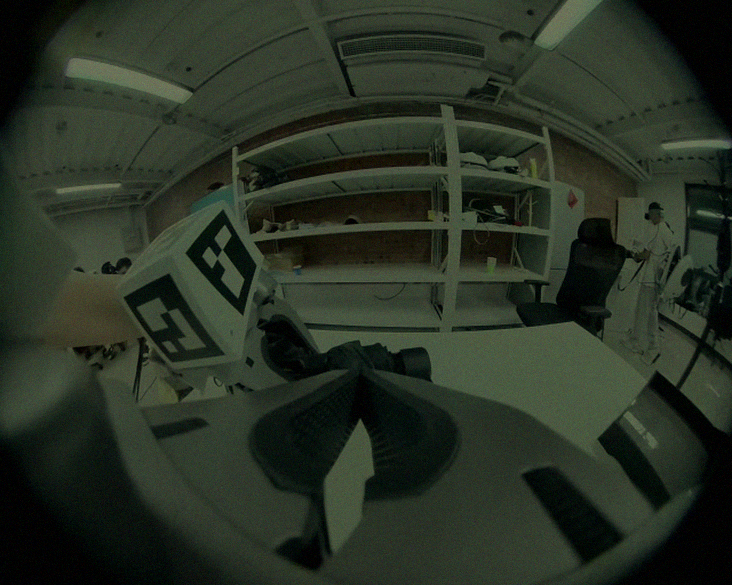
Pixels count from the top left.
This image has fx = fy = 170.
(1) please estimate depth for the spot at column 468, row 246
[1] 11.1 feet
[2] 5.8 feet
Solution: 2
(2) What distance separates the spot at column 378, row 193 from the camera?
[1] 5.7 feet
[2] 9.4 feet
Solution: 1
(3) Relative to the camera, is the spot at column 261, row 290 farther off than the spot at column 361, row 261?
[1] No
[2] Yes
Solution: 1
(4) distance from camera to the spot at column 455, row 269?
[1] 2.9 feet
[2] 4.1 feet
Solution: 2
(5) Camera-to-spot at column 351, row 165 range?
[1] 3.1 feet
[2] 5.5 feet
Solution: 2
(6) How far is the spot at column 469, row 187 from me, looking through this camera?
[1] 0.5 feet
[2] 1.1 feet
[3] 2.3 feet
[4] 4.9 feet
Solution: 4
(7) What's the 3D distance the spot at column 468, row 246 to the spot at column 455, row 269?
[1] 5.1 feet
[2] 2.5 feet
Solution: 2
